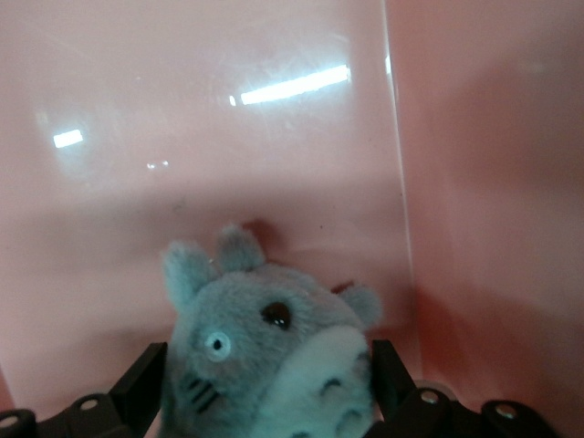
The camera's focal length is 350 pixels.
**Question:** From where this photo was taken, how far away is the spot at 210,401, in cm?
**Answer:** 11.1 centimetres

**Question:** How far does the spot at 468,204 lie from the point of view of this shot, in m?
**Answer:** 0.110 metres

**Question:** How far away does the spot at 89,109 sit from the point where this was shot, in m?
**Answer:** 0.155 metres

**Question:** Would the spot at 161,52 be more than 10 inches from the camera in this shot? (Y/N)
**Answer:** N

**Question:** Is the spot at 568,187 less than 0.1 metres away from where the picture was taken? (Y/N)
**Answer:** Y

